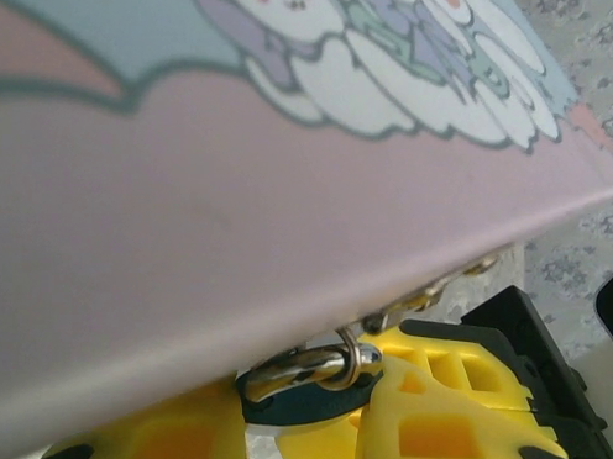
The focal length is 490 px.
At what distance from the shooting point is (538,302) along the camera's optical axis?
0.589 m

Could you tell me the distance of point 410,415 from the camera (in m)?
0.073

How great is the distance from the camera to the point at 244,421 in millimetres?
70

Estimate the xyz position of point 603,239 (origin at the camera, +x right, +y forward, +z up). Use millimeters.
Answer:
(336, 558, -12)

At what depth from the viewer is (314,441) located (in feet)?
0.300

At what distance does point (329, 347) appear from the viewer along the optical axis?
0.257 feet

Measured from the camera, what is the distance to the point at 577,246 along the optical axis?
0.572m

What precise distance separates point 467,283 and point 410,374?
0.363 meters

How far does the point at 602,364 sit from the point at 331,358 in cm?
10.7

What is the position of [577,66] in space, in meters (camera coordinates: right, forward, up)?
(0.331, 0.595, 0.200)

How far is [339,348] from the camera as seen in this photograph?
78mm

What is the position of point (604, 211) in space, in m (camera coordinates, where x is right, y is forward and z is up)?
(0.340, 0.562, 0.021)

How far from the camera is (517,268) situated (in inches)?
21.83

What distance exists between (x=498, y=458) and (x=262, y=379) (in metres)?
0.035

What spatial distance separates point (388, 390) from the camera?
0.080 metres
